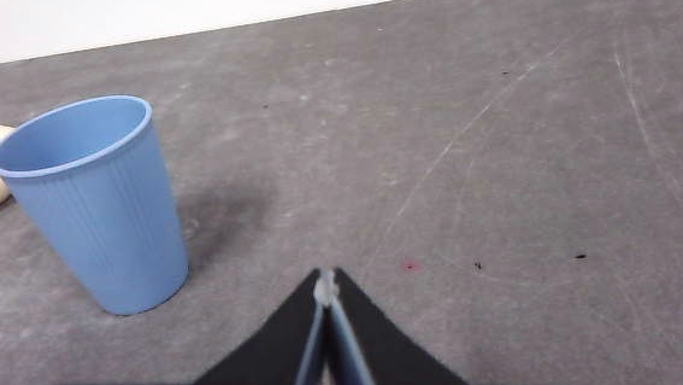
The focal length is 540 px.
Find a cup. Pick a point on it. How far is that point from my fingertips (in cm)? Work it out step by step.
Where the fingertips would meet: pixel (327, 281), depth ≈ 13.4 cm
Cup: pixel (95, 204), depth ≈ 25.3 cm
Ahead = object depth − fingertip depth = 25.3 − 13.4 = 11.9 cm
Right of the fingertips ≈ -10.8 cm
Down from the fingertips ≈ -1.3 cm
Total distance = √(ahead² + right² + down²) = √(11.9² + (-10.8)² + (-1.3)²) = 16.1 cm
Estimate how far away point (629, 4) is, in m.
0.553
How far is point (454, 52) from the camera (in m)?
0.539
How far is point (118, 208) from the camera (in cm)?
26.4
